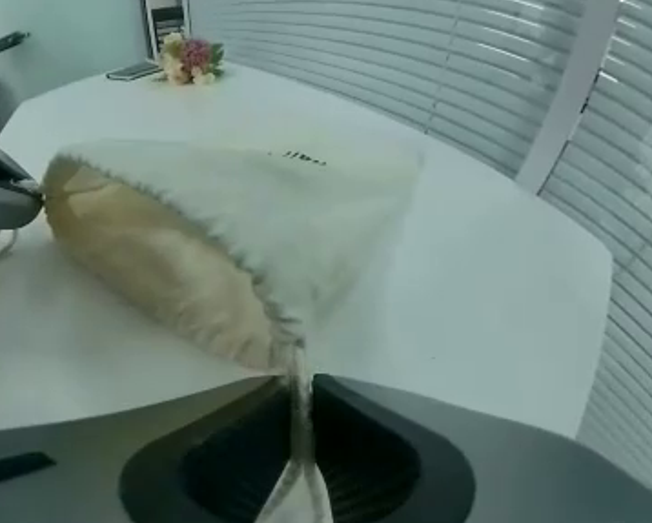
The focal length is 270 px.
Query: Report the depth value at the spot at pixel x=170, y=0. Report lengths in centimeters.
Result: The depth is 119.0 cm.
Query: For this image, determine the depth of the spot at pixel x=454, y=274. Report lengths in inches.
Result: Estimated at 7.8 in.
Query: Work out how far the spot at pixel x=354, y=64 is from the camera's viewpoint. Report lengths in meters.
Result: The spot at pixel x=354, y=64 sits about 0.414 m away.
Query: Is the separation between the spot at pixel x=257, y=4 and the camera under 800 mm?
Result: yes
